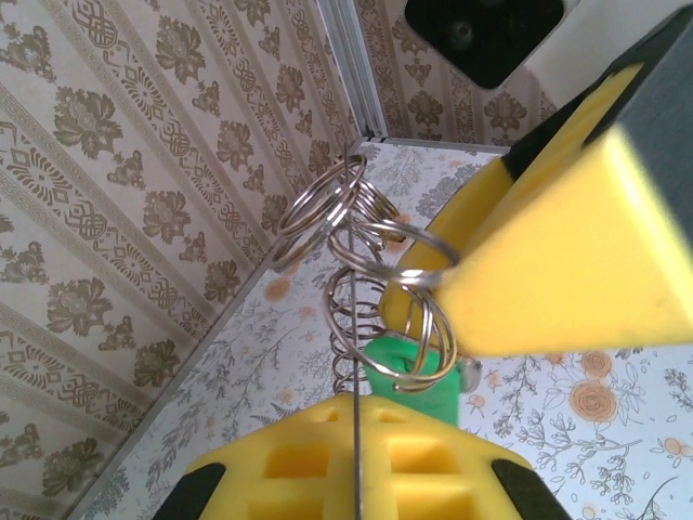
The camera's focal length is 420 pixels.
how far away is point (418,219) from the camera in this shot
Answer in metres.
0.615
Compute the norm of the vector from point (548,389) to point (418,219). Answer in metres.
0.291
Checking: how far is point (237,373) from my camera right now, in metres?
0.534
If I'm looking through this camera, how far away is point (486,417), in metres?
0.415
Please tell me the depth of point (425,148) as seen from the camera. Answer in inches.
28.2
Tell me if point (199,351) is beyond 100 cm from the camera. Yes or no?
no
